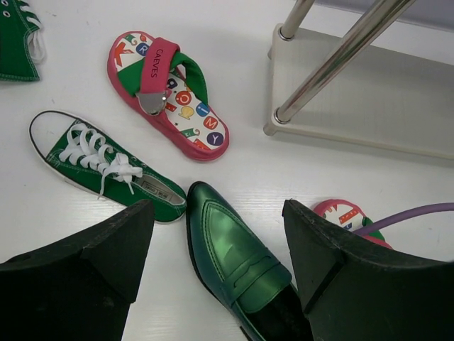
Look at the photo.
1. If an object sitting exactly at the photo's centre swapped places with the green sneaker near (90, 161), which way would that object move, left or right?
left
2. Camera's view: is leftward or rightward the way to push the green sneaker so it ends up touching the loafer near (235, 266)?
rightward
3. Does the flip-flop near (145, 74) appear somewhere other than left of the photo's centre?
no
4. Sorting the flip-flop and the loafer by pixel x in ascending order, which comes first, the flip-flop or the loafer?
the flip-flop
